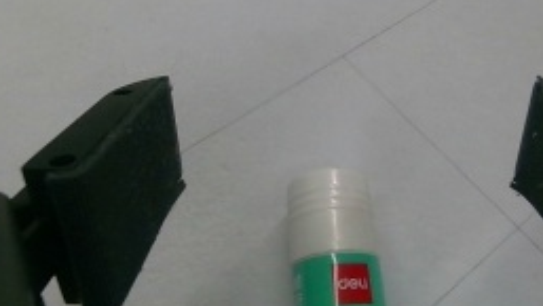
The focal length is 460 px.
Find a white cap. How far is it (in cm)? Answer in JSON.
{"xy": [330, 207], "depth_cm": 12.7}
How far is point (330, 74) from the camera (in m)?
0.180
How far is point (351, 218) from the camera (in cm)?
12.5
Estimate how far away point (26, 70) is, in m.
0.175
